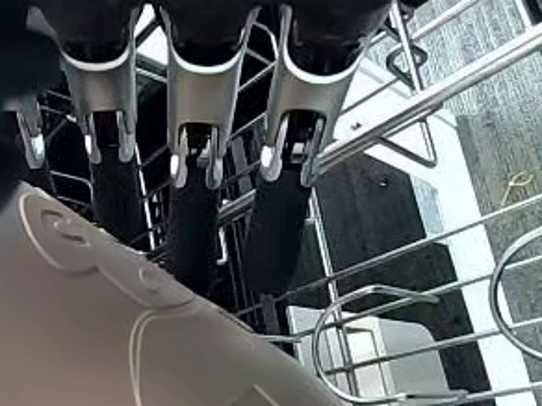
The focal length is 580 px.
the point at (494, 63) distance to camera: 0.270 meters
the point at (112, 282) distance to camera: 0.103 meters
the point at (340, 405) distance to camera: 0.132 meters
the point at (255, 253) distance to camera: 0.143 meters
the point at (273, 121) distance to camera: 0.129 meters
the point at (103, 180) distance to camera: 0.151 meters
